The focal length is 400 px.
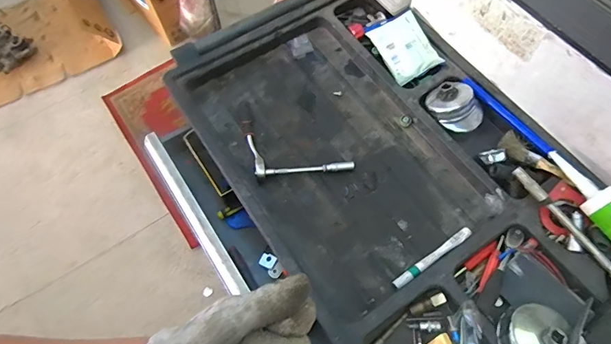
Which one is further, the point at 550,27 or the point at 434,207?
the point at 434,207

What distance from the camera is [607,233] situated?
523 mm

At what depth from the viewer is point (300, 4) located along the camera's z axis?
79.7cm

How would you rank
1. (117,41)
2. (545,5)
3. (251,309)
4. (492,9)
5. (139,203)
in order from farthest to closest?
(117,41), (139,203), (492,9), (545,5), (251,309)

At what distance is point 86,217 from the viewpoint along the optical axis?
5.079 ft

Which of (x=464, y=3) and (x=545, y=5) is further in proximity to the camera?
(x=464, y=3)

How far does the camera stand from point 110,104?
68.73 inches

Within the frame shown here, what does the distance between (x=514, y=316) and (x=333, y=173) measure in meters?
0.319

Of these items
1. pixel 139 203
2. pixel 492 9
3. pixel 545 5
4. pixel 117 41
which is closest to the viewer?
pixel 545 5

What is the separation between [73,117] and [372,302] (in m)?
1.660

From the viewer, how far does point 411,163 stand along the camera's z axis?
0.659 m

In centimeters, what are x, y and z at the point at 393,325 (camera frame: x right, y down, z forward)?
(11.9, 20.7, 53.5)

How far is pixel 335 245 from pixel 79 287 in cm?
123.6

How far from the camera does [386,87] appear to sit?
0.724 m

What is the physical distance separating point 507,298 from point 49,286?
1.499 m

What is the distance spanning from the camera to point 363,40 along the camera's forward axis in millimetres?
770

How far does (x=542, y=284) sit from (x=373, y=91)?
413mm

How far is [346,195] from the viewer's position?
636 mm

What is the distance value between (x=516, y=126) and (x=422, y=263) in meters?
0.270

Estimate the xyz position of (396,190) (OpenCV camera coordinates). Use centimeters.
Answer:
(14.6, 3.1, 63.8)

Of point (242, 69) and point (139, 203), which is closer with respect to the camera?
point (242, 69)

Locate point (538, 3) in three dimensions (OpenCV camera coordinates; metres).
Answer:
(0.314, -0.227, 0.533)

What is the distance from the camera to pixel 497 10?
591 millimetres
